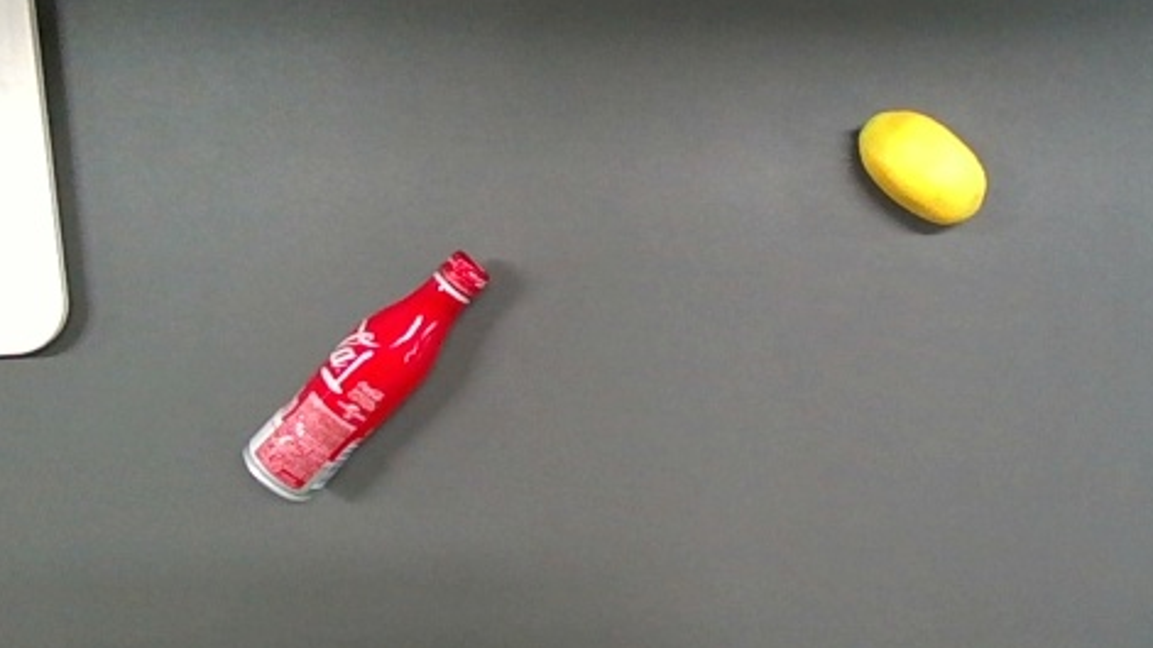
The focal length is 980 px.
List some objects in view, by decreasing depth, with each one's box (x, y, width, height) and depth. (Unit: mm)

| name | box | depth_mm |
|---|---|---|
| red bottle | [242, 252, 248, 249] | 542 |
| yellow lemon | [859, 110, 128, 115] | 535 |

